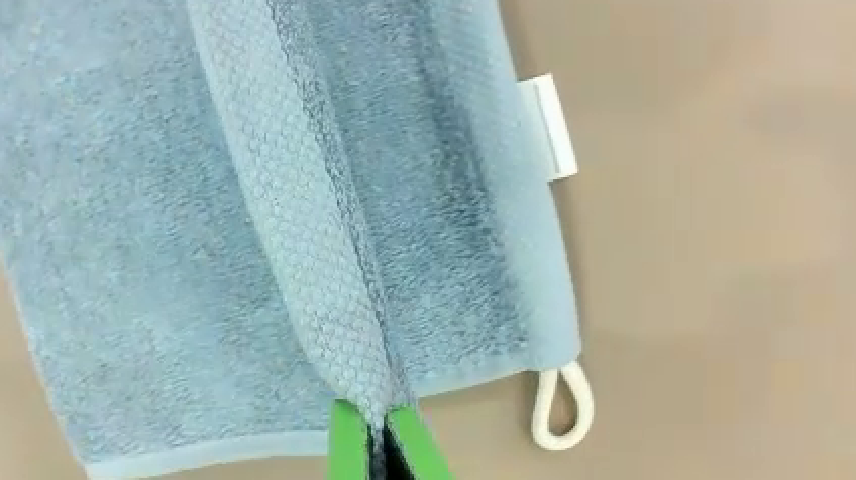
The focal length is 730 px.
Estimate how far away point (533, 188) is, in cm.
20.9
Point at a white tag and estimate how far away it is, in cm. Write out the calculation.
Location: (548, 124)
Edges: (534, 77), (562, 178)
Size in the image = √((562 − 534)² + (178 − 77)²) = 105 px
Actual size ≈ 3.0 cm
Distance = focal length × actual size / size in the image = 730 × 3.0 / 105 = 20.9 cm
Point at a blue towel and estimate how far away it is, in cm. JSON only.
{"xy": [265, 190], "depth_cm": 18.4}
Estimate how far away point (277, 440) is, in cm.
23.0
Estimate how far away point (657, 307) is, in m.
0.214
